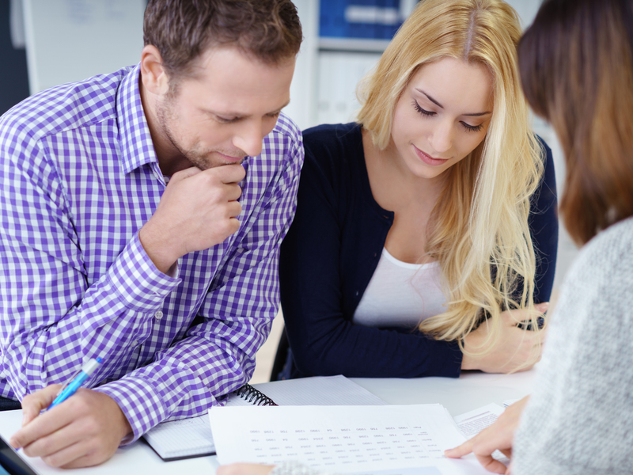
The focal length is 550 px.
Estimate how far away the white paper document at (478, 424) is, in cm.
93.2
